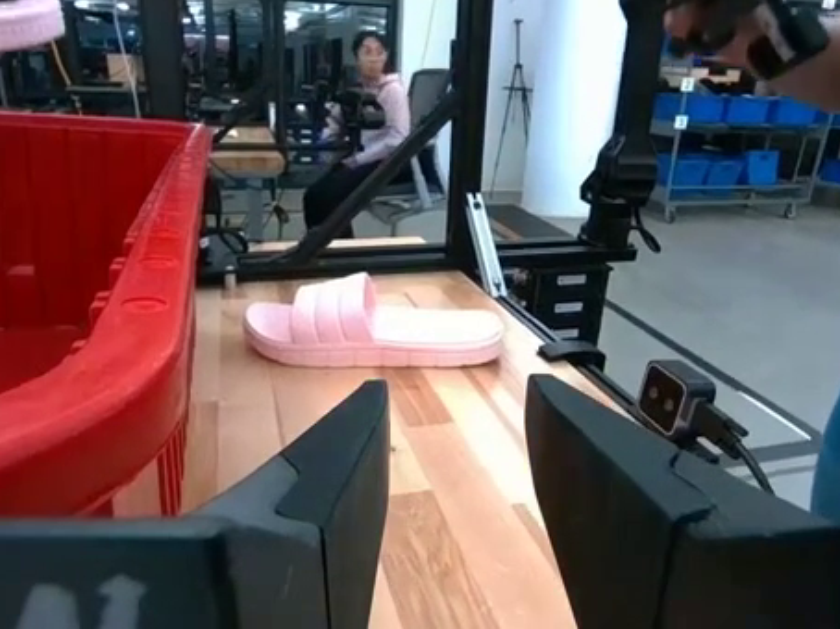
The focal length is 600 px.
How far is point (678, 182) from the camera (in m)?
5.376
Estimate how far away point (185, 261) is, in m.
0.167
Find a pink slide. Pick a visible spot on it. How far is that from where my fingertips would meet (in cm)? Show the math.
Where the fingertips would meet: at (465, 407), depth ≈ 11.0 cm
Pink slide: at (333, 332), depth ≈ 56.3 cm
Ahead = object depth − fingertip depth = 56.3 − 11.0 = 45.3 cm
Right of the fingertips ≈ -8.1 cm
Down from the fingertips ≈ 0.9 cm
Distance = √(ahead² + right² + down²) = √(45.3² + (-8.1)² + 0.9²) = 46.0 cm
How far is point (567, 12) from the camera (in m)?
4.418
